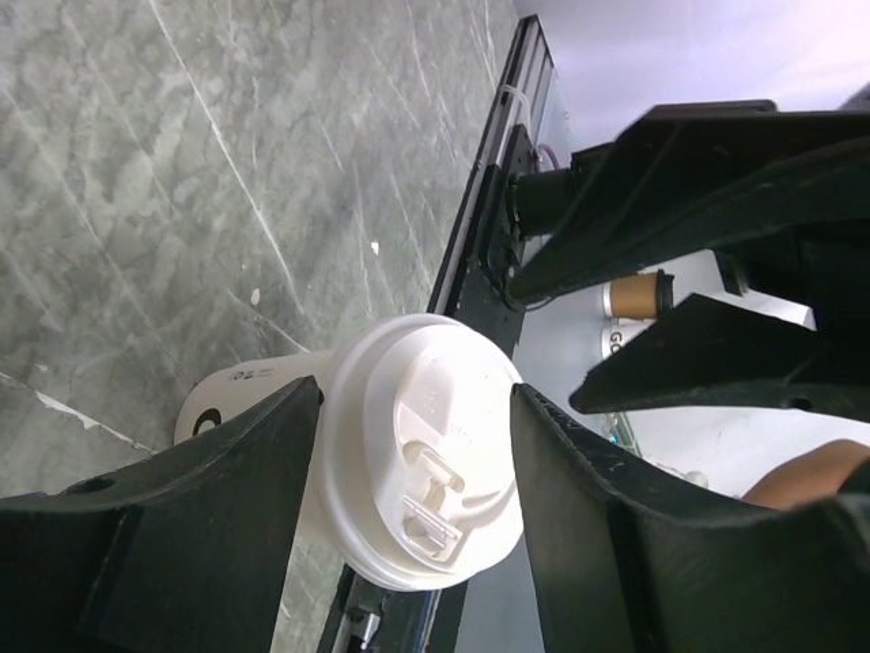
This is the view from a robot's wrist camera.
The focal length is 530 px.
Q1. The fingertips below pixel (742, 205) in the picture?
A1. Yep

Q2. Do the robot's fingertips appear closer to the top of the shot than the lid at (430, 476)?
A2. Yep

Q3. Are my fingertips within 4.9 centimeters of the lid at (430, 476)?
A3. Yep

